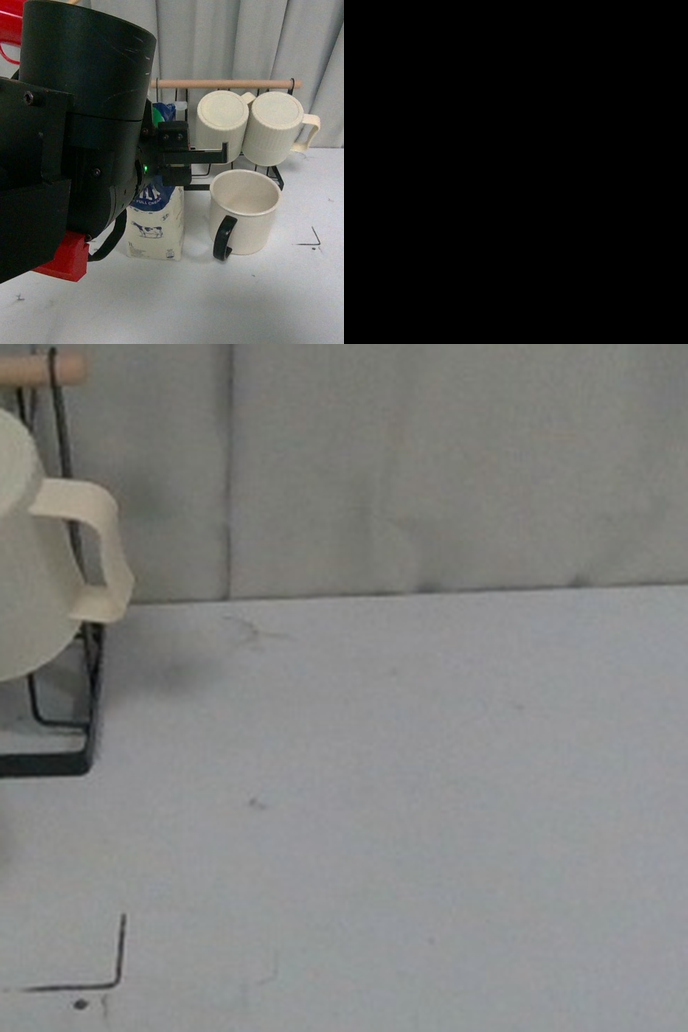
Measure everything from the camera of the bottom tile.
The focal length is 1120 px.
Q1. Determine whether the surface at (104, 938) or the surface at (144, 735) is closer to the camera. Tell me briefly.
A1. the surface at (104, 938)

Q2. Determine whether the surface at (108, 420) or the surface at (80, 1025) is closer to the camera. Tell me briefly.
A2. the surface at (80, 1025)

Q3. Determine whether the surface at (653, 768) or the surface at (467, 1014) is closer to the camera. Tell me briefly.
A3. the surface at (467, 1014)

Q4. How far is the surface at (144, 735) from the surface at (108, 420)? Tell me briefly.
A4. Around 0.159 m, point to point.

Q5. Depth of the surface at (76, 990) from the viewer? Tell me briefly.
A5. Roughly 0.413 m from the viewpoint.

